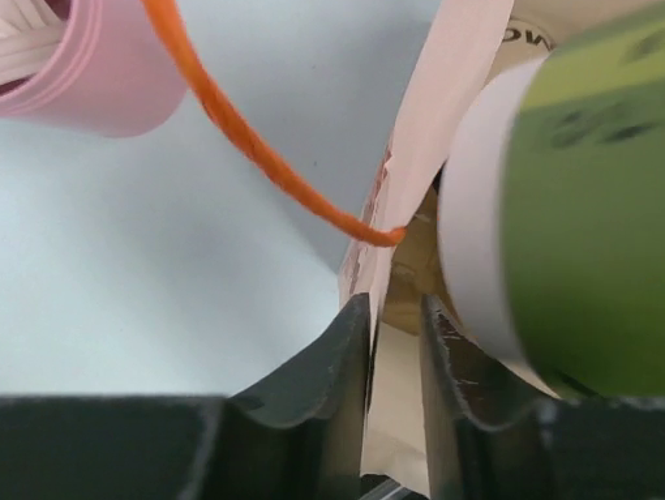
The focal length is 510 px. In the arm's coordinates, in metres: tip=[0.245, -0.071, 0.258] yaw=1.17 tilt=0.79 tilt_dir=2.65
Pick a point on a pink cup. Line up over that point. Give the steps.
Pink cup: pixel (110, 81)
Where the gripper would land: (370, 227)
Gap right in the image ≈ -0.141 m
Gap up in the image ≈ 0.089 m
Image right, in the arm's axes = (cos(yaw), sin(yaw)) = (cos(1.17), sin(1.17)) = (0.390, 0.921)
Image up, in the arm's axes = (-sin(yaw), cos(yaw)) = (-0.921, 0.390)
Move = gap right × image right + gap up × image up = -0.141 × (0.390, 0.921) + 0.089 × (-0.921, 0.390) = (-0.137, -0.095) m
Target = tip + move = (0.245, -0.071) + (-0.137, -0.095) = (0.108, -0.166) m
Length of the move = √((-0.137)² + (-0.095)²) = 0.167 m
Lined up before moving (within 0.02 m)? 0.167 ≥ 0.02, so no
